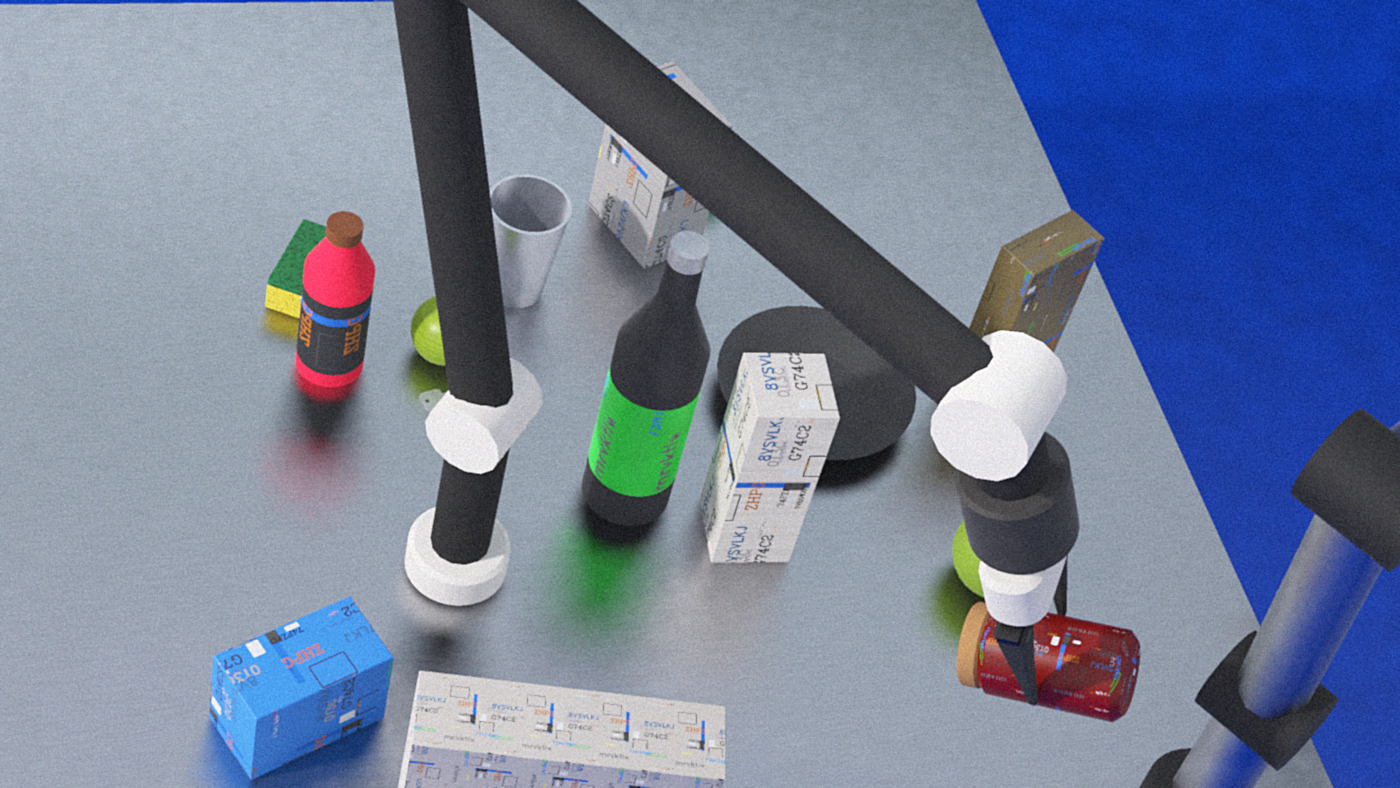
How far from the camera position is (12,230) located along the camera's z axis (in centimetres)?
215.1

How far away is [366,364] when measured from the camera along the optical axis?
212.6cm

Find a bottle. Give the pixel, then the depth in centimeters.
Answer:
[650,394], 193.9 centimeters

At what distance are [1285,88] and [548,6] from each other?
230.3 centimetres

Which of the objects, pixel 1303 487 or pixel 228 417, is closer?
pixel 1303 487

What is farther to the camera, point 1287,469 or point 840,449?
point 1287,469

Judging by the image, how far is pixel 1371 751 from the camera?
9.271 feet

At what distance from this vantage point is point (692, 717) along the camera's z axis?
5.713 feet

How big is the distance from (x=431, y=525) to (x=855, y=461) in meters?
0.400

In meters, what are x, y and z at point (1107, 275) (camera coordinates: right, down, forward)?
(0.545, -0.159, 3.273)

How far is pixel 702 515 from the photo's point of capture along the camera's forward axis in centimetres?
208.6

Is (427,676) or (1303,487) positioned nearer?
(1303,487)

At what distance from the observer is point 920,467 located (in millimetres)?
2169

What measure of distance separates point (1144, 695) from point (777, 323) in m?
0.473

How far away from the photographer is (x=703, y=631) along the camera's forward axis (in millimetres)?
2006

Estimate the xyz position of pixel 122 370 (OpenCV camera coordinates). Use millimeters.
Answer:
(-489, -20, 2071)

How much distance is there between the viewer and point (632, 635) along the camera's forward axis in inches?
78.32

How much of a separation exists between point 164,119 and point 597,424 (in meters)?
0.564
